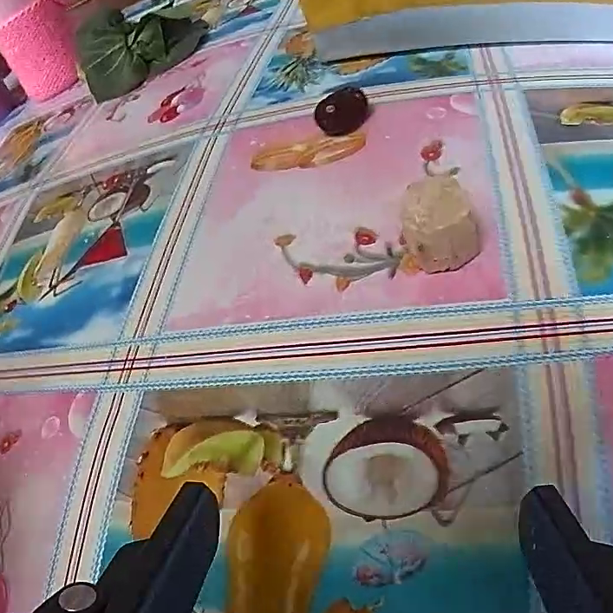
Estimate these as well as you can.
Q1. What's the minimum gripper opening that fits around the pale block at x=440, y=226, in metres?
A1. Approximately 0.024 metres.

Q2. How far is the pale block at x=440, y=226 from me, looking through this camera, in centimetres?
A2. Approximately 15.8 centimetres.

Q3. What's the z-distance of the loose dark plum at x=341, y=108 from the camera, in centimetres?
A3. Approximately 22.2 centimetres.

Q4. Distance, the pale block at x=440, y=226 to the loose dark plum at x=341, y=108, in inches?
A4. Approximately 4.0 inches.

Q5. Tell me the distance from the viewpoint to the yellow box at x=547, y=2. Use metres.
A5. Approximately 0.226 metres.

